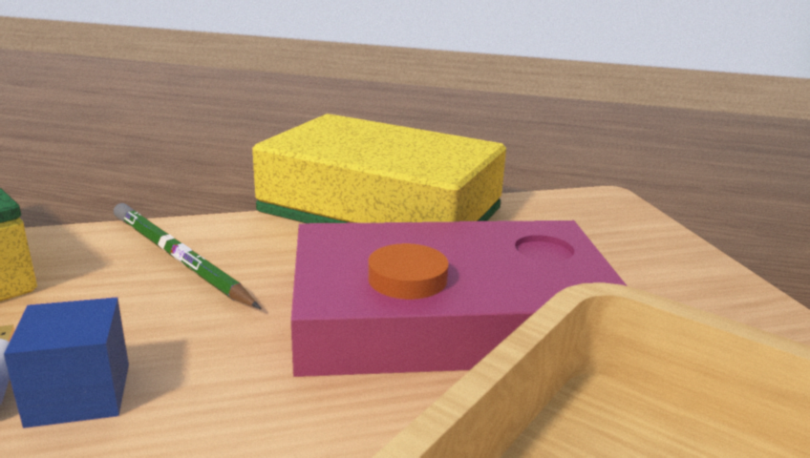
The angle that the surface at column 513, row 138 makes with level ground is 0 deg.
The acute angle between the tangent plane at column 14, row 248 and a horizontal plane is 90 deg.
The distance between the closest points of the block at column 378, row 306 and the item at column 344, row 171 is 9 mm.
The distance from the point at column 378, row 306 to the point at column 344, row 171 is 110 mm.
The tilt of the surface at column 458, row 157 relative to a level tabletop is 0 deg.
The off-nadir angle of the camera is 65 deg.
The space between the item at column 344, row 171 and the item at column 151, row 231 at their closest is 52 mm.
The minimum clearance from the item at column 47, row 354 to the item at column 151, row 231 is 49 mm.
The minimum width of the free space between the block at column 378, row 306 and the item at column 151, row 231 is 14 mm.
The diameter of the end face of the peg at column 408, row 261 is 30 mm.
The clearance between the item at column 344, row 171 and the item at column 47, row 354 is 130 mm.
